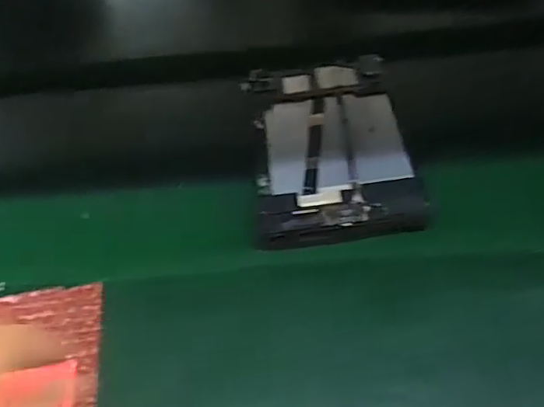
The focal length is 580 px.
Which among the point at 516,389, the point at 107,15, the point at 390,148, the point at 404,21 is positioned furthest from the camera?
the point at 107,15

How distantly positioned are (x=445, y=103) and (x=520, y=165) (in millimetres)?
137

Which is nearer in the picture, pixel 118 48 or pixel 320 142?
pixel 320 142

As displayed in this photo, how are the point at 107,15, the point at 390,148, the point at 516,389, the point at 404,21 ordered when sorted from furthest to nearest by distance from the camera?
the point at 107,15 > the point at 404,21 > the point at 390,148 > the point at 516,389

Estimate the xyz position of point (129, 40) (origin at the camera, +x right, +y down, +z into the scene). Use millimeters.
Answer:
(-251, -288, 1019)

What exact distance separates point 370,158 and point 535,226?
0.157 metres

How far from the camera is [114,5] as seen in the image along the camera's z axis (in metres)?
0.992

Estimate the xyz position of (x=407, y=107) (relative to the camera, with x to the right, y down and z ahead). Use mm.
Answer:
(147, -104, 625)

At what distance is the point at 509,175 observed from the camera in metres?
0.486

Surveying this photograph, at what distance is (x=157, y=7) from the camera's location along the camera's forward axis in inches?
39.68

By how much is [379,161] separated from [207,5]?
0.617 metres

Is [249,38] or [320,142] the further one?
[249,38]

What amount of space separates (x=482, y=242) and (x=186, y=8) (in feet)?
2.383

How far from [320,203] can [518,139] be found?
180 millimetres

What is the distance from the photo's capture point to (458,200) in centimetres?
53.3

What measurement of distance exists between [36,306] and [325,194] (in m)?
0.267

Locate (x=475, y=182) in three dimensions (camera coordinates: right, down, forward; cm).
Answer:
(18.4, -1.9, 52.0)

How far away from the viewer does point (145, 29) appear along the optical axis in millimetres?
1014

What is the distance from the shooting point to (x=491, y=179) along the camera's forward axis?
50.5 cm

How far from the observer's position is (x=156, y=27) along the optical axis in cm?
102.0

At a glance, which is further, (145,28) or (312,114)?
(145,28)

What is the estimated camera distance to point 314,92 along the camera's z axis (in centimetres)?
61.5

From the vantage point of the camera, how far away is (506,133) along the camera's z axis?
20.39 inches
